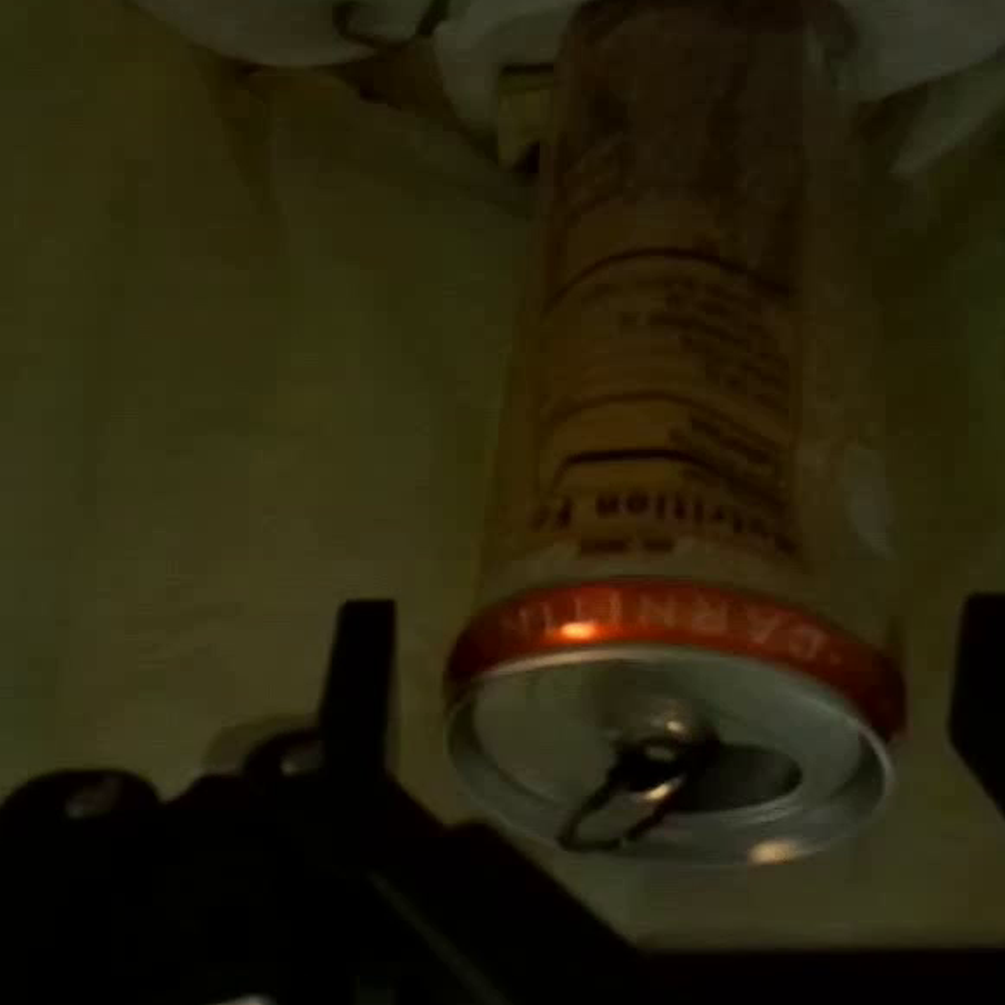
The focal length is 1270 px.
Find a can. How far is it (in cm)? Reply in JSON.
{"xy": [677, 687], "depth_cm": 13.8}
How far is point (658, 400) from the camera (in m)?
0.15
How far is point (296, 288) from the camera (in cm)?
23.4
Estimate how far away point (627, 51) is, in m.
0.20
